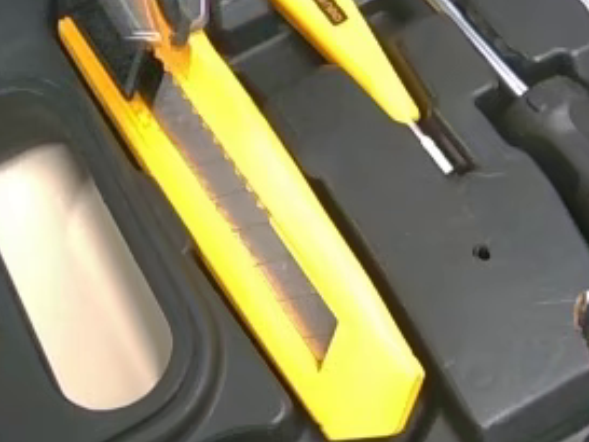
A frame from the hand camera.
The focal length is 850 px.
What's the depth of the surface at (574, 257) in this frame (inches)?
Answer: The surface at (574, 257) sits about 7.0 inches away.
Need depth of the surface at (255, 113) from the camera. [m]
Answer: 0.195 meters from the camera.
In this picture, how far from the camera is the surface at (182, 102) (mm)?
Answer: Depth: 198 millimeters.
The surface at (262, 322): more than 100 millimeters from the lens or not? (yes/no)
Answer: Yes.
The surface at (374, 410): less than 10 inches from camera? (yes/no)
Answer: Yes.
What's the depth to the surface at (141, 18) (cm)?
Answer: The surface at (141, 18) sits about 15.7 centimeters away.
